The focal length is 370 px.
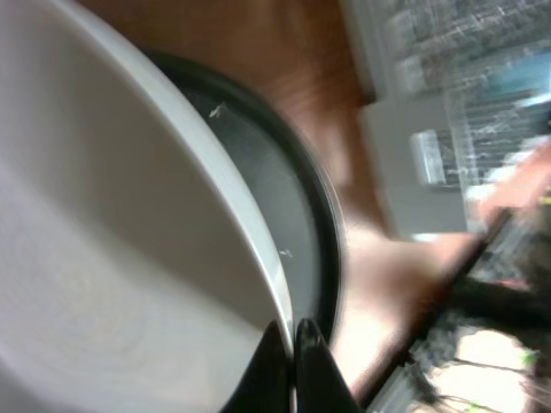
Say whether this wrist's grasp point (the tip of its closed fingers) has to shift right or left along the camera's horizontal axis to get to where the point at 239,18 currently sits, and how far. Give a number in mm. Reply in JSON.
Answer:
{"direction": "left", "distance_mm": 35}

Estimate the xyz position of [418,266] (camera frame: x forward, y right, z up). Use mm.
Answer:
(480, 188, -79)

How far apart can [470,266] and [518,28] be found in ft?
1.27

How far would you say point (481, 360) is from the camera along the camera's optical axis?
53.5 centimetres

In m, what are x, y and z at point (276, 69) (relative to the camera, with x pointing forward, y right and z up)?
(0.338, 0.001, 0.124)

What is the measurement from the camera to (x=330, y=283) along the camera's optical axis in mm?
384

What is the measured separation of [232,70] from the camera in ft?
1.03

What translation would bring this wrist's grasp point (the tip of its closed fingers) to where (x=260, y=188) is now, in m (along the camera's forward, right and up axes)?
(0.238, -0.018, 0.050)

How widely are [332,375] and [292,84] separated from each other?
0.32 metres

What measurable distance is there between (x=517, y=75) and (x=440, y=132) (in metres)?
0.24

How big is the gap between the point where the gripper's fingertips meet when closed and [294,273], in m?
0.27

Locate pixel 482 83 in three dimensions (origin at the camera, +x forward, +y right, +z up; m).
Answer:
(0.515, 0.297, 0.177)

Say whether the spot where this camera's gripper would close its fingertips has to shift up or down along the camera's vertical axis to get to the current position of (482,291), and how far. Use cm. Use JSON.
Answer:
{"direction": "down", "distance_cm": 8.3}

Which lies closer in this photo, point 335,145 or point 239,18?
point 239,18

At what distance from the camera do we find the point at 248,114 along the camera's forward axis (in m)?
0.32

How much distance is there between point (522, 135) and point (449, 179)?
8.95 inches

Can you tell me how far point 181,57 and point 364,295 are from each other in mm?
308

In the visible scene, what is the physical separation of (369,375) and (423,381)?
0.09m

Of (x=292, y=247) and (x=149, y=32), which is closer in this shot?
(x=149, y=32)

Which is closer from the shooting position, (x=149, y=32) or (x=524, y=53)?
(x=149, y=32)

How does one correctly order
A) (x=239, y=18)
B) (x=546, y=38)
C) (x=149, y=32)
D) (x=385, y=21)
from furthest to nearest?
(x=546, y=38)
(x=385, y=21)
(x=239, y=18)
(x=149, y=32)

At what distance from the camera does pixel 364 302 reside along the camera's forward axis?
424 millimetres

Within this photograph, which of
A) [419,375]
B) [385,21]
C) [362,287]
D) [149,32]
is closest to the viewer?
[149,32]

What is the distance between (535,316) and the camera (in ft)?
1.37

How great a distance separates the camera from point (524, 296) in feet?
1.46

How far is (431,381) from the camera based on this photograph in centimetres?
48.1

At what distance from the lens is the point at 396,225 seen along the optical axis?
0.43m
